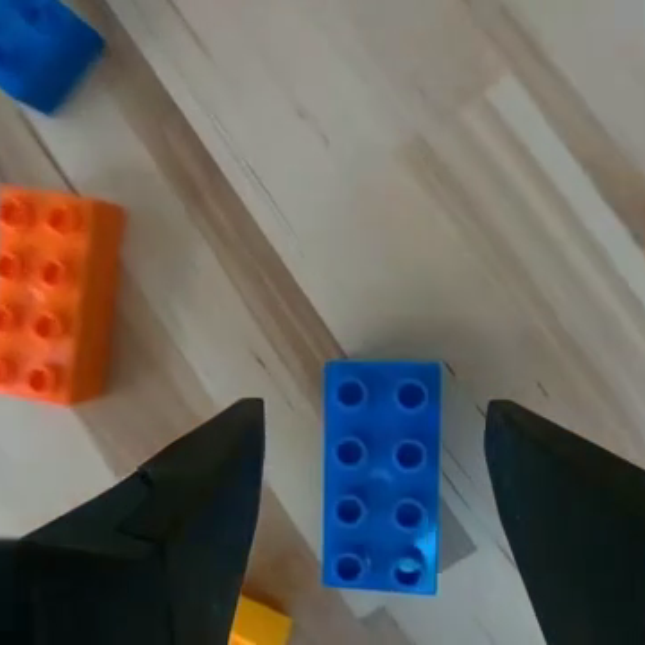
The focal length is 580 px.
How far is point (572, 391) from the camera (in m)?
0.164
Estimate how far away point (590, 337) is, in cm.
16.3
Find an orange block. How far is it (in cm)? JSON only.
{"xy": [49, 294], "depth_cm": 16.9}
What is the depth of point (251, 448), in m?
0.091
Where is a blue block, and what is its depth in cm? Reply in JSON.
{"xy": [380, 470], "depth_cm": 15.3}
